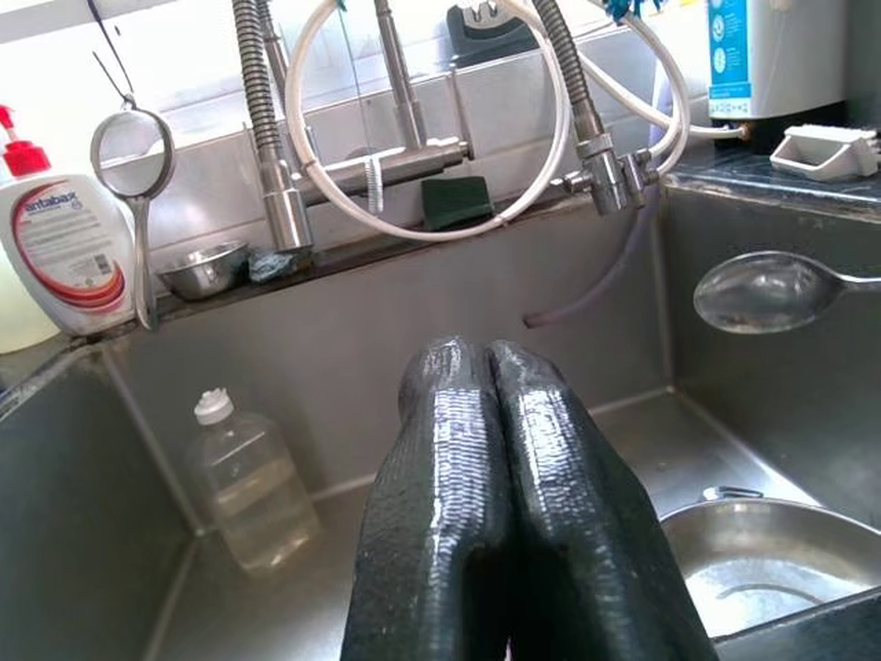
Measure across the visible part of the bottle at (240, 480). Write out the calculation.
Physical size ≈ 7.5 cm
Endpoints: (208, 495), (291, 458)
Size in the image = √((291 − 208)² + (495 − 458)²) = 91 px
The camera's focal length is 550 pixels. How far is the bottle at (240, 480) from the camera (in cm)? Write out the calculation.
Distance from the camera = focal length × physical size ÷ size in the image = 550 × 7.5 ÷ 91 = 45.3 cm
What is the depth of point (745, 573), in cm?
37.0
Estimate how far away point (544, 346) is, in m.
0.552
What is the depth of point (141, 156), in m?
0.500
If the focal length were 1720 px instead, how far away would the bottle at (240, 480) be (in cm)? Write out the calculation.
Distance from the camera = focal length × physical size ÷ size in the image = 1720 × 7.5 ÷ 91 = 141.8 cm
